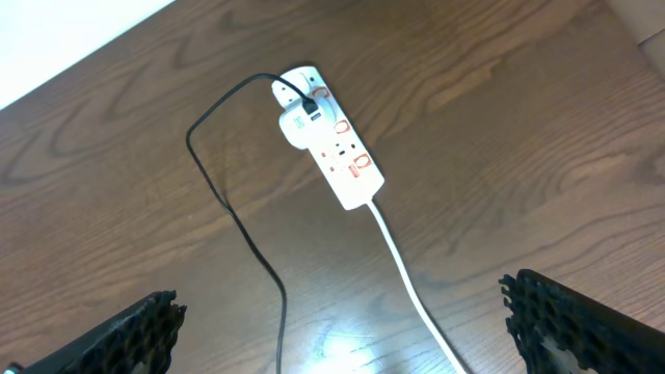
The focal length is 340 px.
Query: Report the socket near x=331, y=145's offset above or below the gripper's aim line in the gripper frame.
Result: Down by 6.6 centimetres.
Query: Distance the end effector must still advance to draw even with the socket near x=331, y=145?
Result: Approximately 35.4 centimetres.
